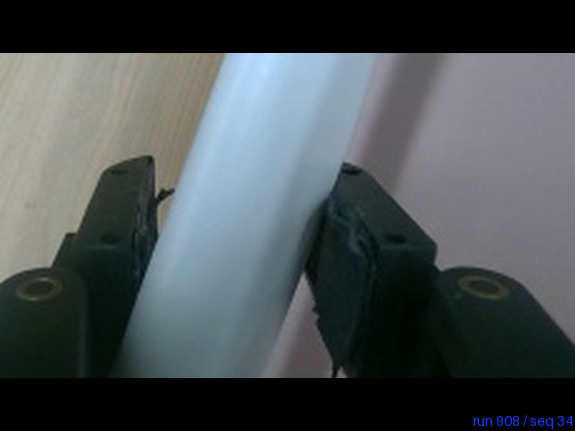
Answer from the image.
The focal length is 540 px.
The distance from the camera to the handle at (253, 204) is 8.6 centimetres.
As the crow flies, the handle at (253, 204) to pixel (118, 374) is 3.5 centimetres.
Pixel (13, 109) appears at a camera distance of 30.8 centimetres.
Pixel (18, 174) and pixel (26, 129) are 2.8 centimetres apart.
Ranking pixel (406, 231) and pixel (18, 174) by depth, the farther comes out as pixel (18, 174).
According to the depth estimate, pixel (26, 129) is 30.9 centimetres from the camera.
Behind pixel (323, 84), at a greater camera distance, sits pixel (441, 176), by 14.5 centimetres.
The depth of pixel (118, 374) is 8.4 centimetres.
